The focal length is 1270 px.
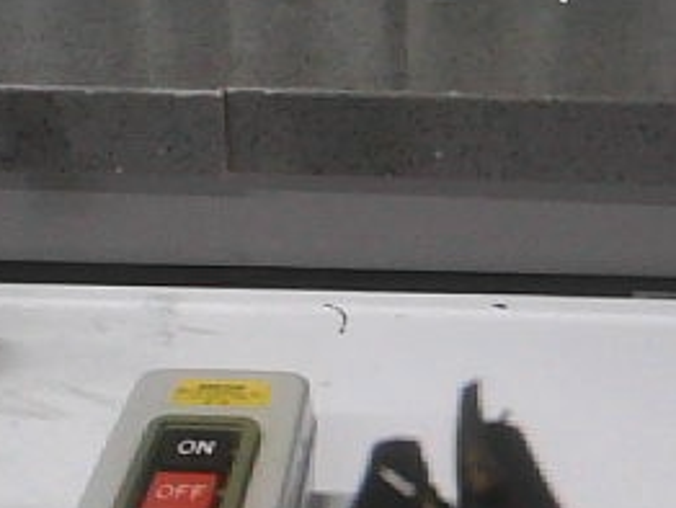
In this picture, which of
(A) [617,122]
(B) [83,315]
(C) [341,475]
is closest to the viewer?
(C) [341,475]

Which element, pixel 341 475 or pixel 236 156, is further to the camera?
pixel 236 156

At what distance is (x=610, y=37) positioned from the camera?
0.587 metres

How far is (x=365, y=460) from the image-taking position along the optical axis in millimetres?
453

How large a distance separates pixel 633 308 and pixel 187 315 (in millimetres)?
191

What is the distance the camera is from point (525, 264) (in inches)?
22.03

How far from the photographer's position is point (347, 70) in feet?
1.791

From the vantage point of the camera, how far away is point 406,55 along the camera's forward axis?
1.853 feet

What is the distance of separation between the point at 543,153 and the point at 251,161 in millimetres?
122

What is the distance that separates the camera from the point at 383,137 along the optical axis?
1.722ft

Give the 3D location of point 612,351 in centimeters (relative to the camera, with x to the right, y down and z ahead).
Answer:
(11.1, 4.0, 51.1)

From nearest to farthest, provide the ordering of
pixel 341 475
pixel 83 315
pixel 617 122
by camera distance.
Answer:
1. pixel 341 475
2. pixel 617 122
3. pixel 83 315

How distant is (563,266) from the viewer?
0.558 m

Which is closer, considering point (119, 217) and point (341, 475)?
point (341, 475)

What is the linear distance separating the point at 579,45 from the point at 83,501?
13.03 inches

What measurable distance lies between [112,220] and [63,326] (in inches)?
2.16

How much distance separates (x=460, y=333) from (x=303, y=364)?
0.068 meters

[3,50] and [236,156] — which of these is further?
[3,50]

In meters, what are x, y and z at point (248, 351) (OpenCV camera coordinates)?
(-0.036, 0.039, 0.519)

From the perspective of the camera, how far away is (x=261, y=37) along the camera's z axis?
593 millimetres

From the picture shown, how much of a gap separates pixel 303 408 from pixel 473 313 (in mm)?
167

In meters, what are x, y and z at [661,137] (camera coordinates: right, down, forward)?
(0.132, -0.047, 0.508)

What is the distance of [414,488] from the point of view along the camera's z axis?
0.332ft
